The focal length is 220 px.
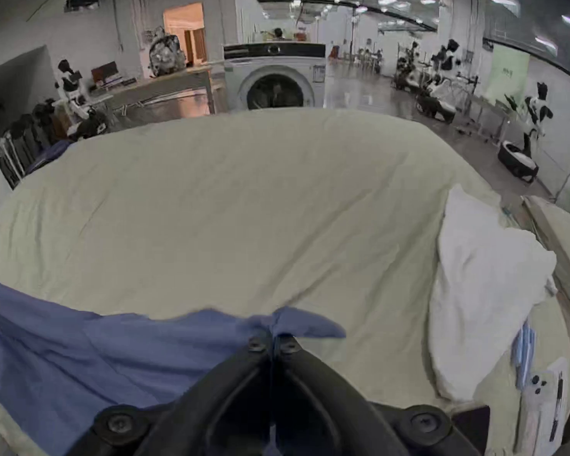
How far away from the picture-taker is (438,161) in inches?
20.37

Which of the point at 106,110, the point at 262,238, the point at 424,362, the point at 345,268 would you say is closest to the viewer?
the point at 424,362

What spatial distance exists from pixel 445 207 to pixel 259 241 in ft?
1.231

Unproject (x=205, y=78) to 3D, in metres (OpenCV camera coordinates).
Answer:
(-0.425, -0.842, 0.987)

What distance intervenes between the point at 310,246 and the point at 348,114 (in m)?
0.638

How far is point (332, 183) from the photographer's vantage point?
41.0 centimetres

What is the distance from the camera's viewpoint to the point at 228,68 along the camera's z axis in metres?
1.024

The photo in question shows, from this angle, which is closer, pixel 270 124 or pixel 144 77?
pixel 270 124

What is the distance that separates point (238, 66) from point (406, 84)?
18.874ft

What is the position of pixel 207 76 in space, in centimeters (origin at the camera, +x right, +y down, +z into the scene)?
(-41.0, -84.1, 96.7)

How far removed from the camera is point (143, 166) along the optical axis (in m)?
0.478

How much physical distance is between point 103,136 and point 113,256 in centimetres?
86.3

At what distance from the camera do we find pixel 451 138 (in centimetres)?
244.2

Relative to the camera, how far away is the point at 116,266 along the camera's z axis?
280 mm

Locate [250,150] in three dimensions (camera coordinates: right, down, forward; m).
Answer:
(-0.080, -0.186, 0.501)

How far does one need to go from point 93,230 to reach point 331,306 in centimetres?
45.7

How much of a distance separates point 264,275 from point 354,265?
0.123 m

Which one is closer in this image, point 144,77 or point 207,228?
point 207,228

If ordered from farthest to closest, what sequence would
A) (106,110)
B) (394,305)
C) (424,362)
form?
(106,110), (394,305), (424,362)

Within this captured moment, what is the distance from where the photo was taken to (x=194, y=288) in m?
0.264

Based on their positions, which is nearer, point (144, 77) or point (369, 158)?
point (369, 158)

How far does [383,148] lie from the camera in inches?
20.93

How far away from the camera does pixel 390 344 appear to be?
0.212 metres
